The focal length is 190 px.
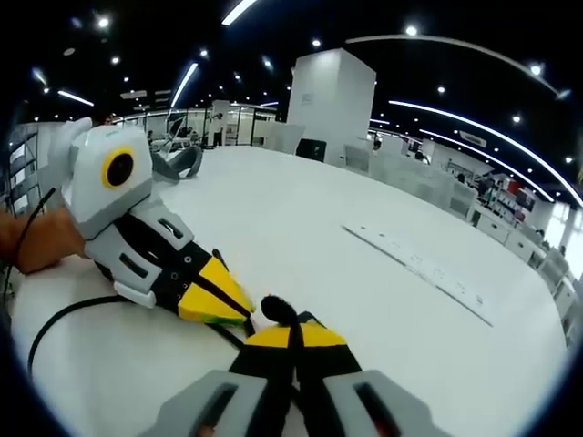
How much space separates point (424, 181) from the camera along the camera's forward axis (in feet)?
2.477

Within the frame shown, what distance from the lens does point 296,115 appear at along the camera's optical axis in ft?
9.166

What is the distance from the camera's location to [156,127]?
4.662m

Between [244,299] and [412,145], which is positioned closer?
[244,299]

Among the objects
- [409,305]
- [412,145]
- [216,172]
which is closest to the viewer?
[409,305]

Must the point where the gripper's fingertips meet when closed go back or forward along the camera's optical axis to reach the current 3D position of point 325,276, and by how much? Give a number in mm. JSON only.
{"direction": "forward", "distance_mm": 75}

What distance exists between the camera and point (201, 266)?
12.8 cm

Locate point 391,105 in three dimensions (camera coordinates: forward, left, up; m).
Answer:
(4.004, -2.732, 3.554)

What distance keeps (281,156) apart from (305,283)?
1.103 metres

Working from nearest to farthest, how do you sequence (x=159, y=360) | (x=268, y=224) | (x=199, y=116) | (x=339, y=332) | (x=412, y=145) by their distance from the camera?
(x=159, y=360) < (x=339, y=332) < (x=268, y=224) < (x=412, y=145) < (x=199, y=116)

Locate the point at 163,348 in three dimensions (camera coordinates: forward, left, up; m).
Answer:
(0.096, 0.095, -0.086)

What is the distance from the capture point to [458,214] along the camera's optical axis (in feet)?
4.444

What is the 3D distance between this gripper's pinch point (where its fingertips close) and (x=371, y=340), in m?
0.064

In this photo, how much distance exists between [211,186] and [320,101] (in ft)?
8.995

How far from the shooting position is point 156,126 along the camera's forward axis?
464.8 cm

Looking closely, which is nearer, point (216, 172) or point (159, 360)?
point (159, 360)

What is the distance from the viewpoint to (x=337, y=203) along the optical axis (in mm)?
435

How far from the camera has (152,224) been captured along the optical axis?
0.120 metres

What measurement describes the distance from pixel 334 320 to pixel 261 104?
23.386ft

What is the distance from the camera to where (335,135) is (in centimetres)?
257.5

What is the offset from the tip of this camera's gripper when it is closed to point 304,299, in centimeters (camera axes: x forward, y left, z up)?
(4.0, 0.1, -0.8)

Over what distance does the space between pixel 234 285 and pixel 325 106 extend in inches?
115.62

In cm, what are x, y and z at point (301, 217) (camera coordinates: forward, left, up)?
(33.3, -1.2, 2.5)

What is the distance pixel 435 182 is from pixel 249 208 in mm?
876

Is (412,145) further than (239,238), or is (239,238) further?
(412,145)

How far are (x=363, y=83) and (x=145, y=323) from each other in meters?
3.584

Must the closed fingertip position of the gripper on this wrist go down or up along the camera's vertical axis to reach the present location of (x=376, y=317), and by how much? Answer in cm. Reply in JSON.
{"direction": "down", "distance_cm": 2.5}
